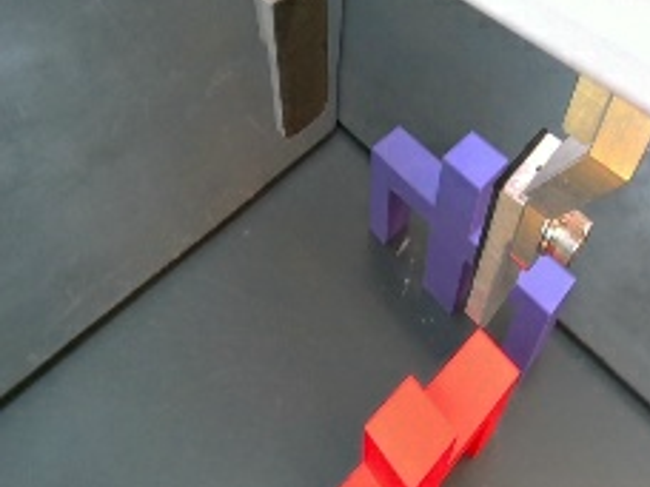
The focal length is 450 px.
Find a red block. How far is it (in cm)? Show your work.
Position in the image: (409, 445)
Opposite edges: (375, 475), (449, 454)
Apparent size = sqrt((449 - 375)^2 + (475 - 454)^2) = 77 px
True size ≈ 3.6 cm
Depth = focal length * true size / apparent size = 450 * 3.6 / 77 = 21.0 cm
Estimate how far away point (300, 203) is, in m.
0.40
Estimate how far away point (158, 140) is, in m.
0.35
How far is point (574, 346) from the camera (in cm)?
33.9
